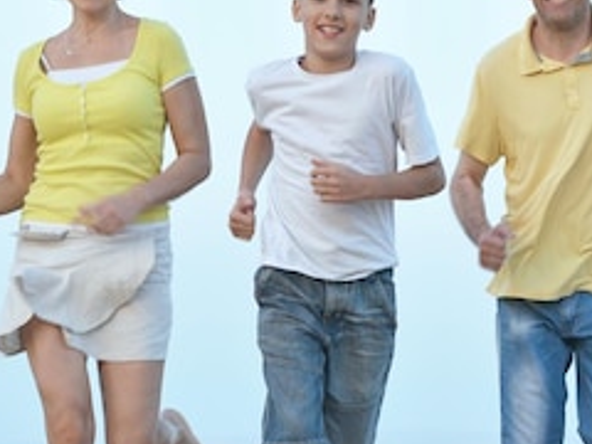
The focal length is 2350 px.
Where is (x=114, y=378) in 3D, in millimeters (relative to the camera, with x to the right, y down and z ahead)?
(-640, 552, 8308)

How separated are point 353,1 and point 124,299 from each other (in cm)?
131

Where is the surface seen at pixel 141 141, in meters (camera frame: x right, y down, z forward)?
(-0.54, -0.28, 8.26)

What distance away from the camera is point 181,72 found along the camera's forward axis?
8343 mm

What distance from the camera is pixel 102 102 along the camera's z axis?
8195mm

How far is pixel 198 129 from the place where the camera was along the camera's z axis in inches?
328

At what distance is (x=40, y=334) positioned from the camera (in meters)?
8.20

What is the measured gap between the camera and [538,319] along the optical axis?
8486 millimetres

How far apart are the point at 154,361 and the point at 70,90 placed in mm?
1005

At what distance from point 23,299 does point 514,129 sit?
1.88m

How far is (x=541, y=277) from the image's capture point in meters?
8.43

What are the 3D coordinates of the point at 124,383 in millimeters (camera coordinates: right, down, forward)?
(-604, 569, 8301)

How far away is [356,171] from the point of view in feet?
26.2

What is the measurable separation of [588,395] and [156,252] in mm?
1629

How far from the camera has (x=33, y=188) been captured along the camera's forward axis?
8356 mm

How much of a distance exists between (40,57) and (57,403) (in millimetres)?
1262

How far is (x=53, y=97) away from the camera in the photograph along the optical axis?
826 cm

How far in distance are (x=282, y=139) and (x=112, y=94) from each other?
0.62 metres
